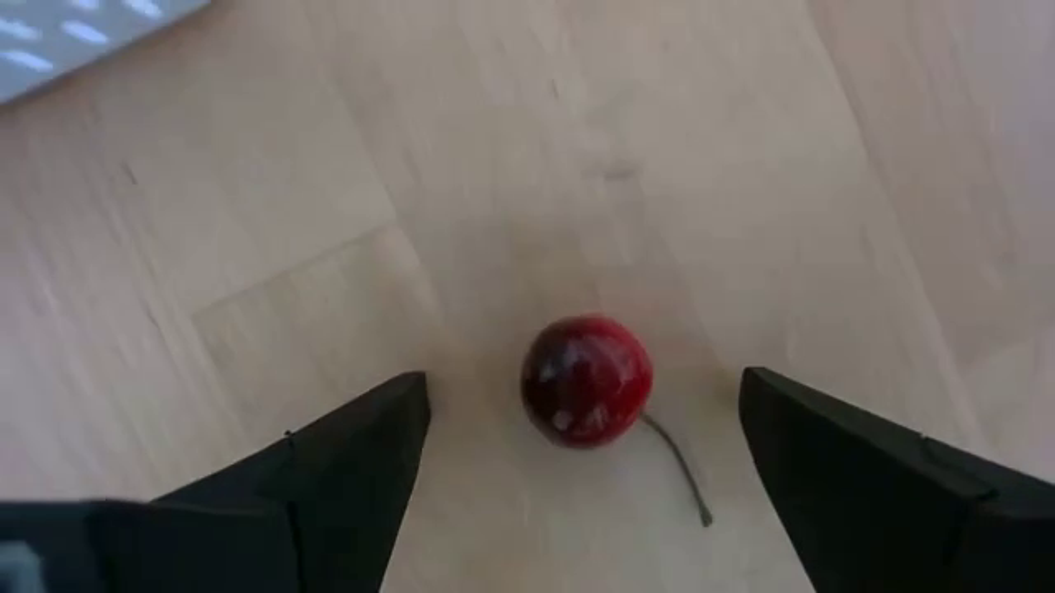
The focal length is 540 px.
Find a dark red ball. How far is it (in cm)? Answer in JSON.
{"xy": [587, 368], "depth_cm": 9.1}
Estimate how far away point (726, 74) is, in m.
0.107
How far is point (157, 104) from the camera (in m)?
0.103
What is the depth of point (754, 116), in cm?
10.8
